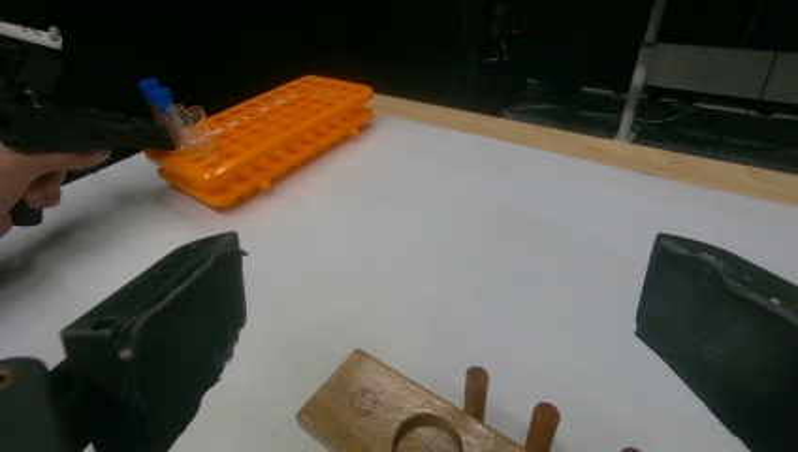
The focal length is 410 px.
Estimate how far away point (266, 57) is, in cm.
133.7
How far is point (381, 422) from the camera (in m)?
0.14
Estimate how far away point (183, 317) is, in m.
0.07
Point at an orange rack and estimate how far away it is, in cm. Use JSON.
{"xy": [281, 127], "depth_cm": 43.9}
